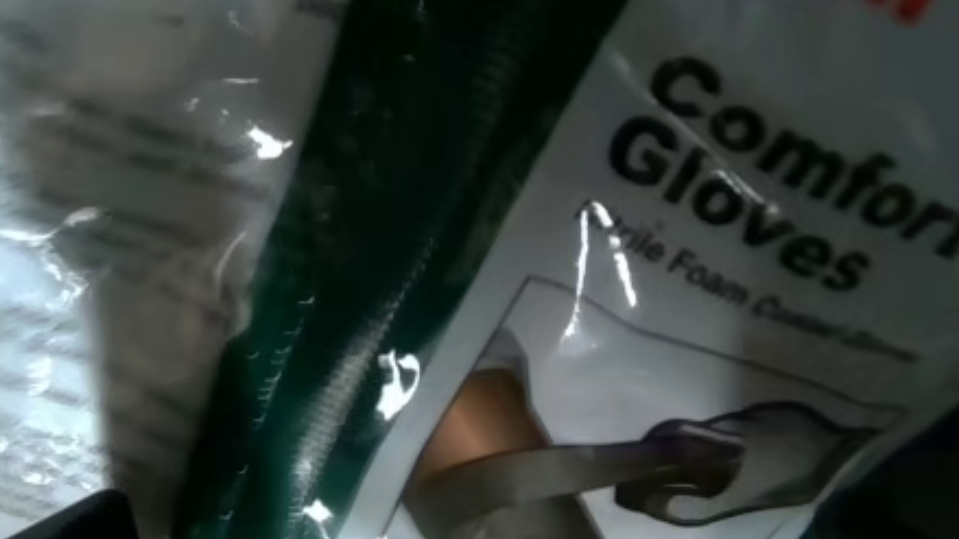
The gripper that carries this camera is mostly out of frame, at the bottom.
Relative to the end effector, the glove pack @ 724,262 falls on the right.
